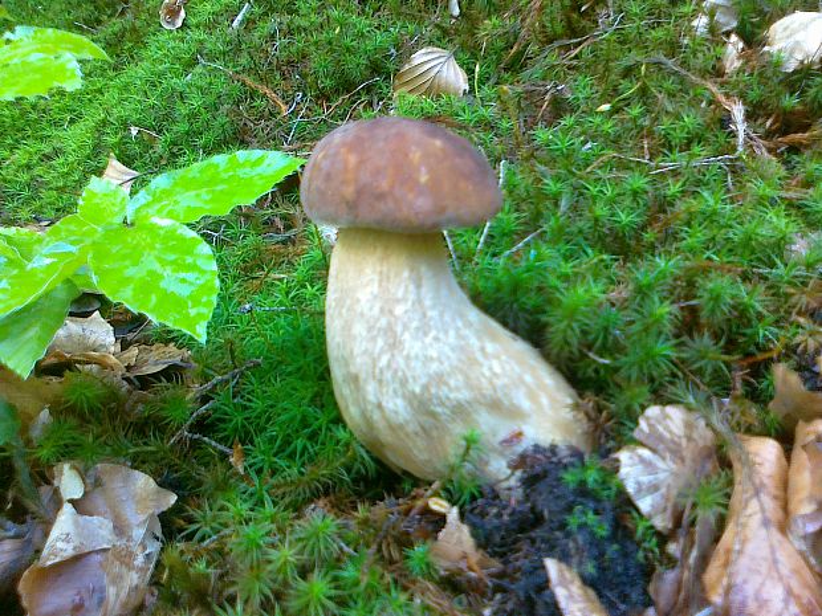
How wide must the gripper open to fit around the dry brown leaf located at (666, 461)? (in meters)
0.037 meters
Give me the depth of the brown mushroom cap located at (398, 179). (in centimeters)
28.8 centimeters
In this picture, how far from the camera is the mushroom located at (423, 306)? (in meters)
0.319 meters
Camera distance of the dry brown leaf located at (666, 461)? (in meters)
0.294 meters
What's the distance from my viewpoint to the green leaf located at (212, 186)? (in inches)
12.4 inches
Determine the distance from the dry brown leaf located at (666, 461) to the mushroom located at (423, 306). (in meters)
0.094 meters
